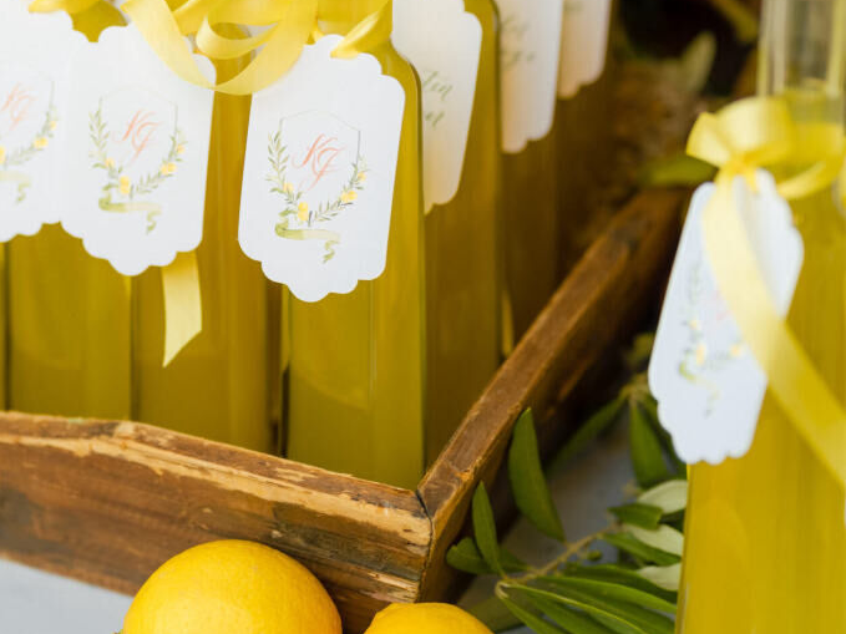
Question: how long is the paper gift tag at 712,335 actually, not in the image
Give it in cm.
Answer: around 8.4 centimeters

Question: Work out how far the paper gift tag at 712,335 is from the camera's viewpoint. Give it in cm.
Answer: around 71.0 centimeters

